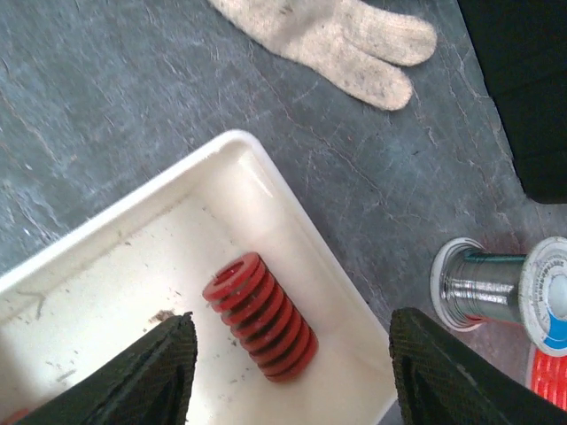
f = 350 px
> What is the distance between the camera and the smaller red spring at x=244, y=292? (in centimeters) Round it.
About 14 cm
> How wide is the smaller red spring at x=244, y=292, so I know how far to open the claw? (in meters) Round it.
About 0.03 m
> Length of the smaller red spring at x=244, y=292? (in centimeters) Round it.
About 6 cm
